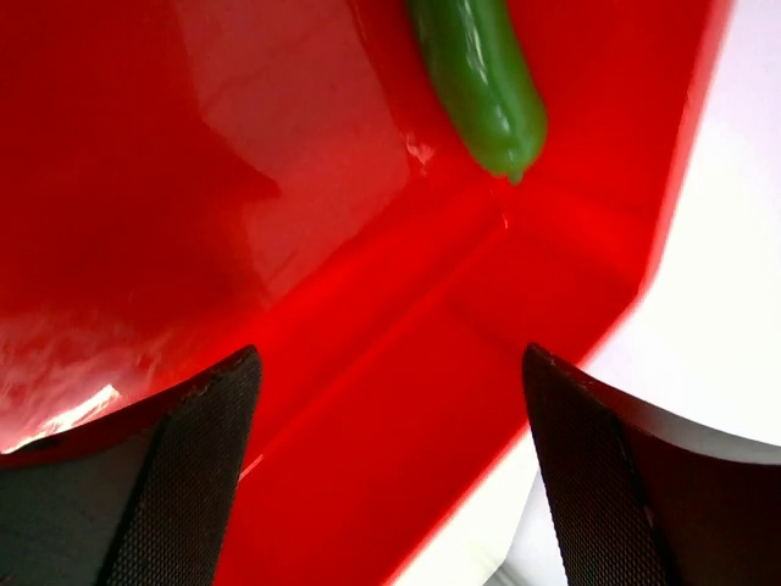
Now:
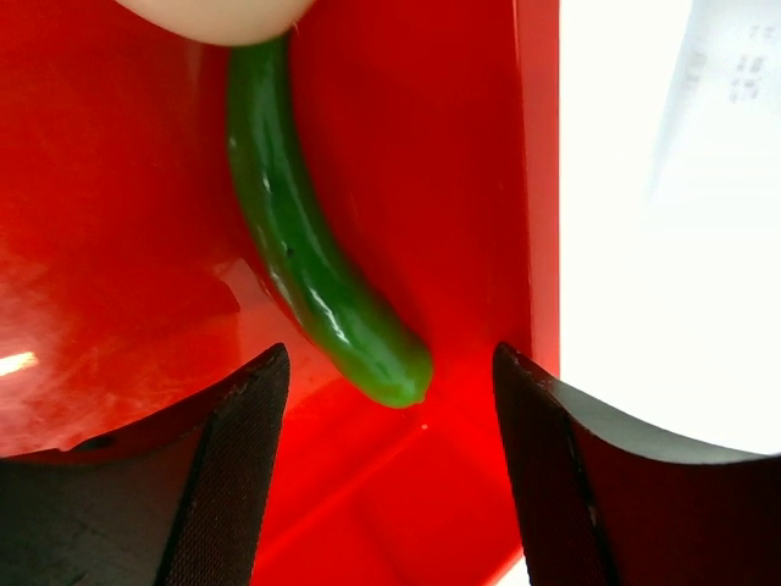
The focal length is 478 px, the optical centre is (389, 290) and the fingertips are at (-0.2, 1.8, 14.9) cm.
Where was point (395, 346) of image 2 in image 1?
[522, 93]
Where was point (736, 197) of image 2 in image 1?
out of view
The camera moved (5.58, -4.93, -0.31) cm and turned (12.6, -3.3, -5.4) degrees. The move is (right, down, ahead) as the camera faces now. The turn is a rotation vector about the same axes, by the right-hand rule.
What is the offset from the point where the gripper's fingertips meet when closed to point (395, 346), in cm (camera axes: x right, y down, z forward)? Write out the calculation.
Match in image 1: (522, 93)
Lens distortion: small
With the camera's turn undone = (522, 93) rotated by (-12.6, 3.3, 5.4) degrees = (556, 219)
Shift in x = 556 - 395 = 161 px
Pixels from centre = 556 - 389 = 167 px
Depth = (focal length * move right - pixels from centre * move ahead) / shift = (478 * 5.58 - 167 * (-0.31)) / 161 = (2667.24 - (-51.77)) / 161 = 2719.01 / 161 = 16.9 cm
Right of the camera = (x - centre x) * depth / focal length = (395 - 389) * 16.9 / 478 = 0.2 cm
Down from the camera = (y - centre y) * depth / focal length = (346 - 290) * 16.9 / 478 = 2.0 cm
Offset = (right, down, depth) - fingertips = (0.2, 2.0, 16.9) - (-0.2, 1.8, 14.9) = (0.4, 0.2, 2.0) cm
Is that point where the fingertips would close? maybe
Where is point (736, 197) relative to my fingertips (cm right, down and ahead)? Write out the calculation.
Match in image 1: out of view, so can't triangulate
Depth by eye ≈ 24.2 cm
Right of the camera ≈ 18.0 cm
Down from the camera ≈ -4.8 cm
Offset = (right, down, depth) - fingertips = (18.0, -4.8, 24.2) - (-0.2, 1.8, 14.9) = (18.2, -6.6, 9.3) cm
Is that point where the fingertips would close? no
